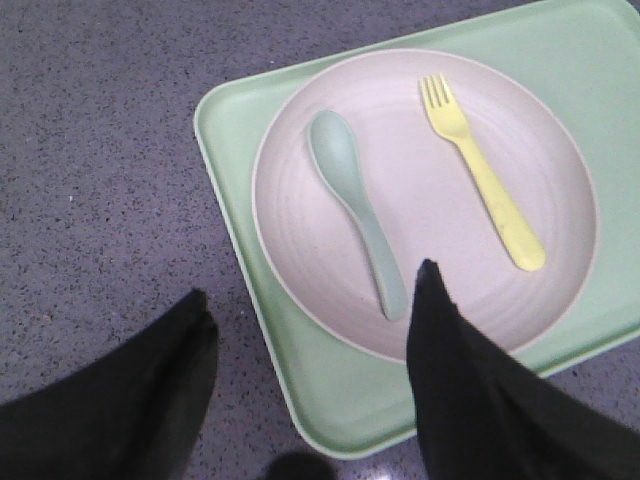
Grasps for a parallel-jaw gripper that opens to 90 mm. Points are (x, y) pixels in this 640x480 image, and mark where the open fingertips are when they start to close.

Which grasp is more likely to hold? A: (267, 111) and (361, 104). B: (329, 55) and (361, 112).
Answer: B

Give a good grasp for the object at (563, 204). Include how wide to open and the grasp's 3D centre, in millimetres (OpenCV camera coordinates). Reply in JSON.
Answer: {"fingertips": [[309, 188], [374, 172]], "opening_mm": 49, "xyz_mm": [15, -26, 347]}

